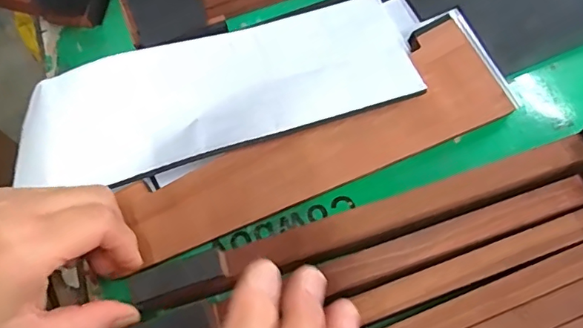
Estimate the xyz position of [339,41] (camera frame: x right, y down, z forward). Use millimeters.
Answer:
(35, -88, 365)

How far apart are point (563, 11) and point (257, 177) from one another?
0.888ft

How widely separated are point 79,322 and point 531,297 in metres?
0.23

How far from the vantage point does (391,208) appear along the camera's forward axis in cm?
28.2

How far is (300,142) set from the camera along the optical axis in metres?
0.34

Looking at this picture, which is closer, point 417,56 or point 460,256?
point 460,256

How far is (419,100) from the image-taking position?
34.7cm

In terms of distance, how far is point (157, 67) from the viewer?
35.9cm

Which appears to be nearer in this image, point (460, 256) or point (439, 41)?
point (460, 256)

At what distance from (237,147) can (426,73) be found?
0.466 ft

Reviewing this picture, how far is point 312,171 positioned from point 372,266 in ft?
0.27

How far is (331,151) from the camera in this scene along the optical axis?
33.5 centimetres

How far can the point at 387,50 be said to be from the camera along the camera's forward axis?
0.36m

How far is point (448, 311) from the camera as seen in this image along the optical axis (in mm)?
260

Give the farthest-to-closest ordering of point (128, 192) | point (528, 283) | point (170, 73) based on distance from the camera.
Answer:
point (170, 73)
point (128, 192)
point (528, 283)

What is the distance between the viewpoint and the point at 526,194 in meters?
0.28

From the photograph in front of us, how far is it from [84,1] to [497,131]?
0.33 metres

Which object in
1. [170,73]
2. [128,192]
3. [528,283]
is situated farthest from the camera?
[170,73]

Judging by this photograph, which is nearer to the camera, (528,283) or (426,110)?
(528,283)

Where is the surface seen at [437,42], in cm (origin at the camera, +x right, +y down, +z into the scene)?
(10.4, -8.6, 35.9)

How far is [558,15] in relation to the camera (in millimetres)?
388

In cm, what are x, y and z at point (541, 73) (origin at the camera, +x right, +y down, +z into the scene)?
(18.7, -6.8, 37.8)

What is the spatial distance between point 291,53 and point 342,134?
2.90 inches
